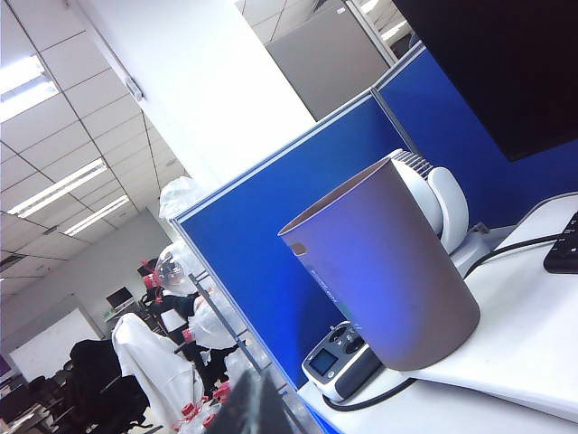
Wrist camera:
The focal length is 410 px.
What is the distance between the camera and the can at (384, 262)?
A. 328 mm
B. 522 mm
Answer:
B
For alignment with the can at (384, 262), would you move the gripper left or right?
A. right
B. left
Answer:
A
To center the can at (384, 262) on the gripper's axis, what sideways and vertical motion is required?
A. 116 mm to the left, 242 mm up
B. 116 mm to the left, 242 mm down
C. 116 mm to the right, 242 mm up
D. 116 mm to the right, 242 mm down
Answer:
D
